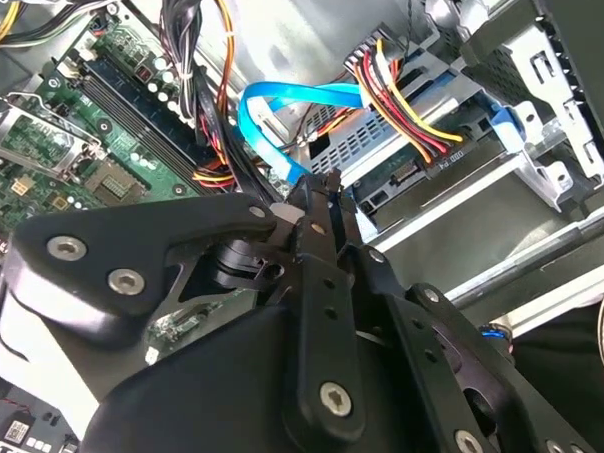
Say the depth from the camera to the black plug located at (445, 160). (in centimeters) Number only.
16.8

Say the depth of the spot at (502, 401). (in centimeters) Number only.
9.2

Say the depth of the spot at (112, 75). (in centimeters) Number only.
26.5

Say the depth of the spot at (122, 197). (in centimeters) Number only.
33.8

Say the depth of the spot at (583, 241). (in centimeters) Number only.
18.2

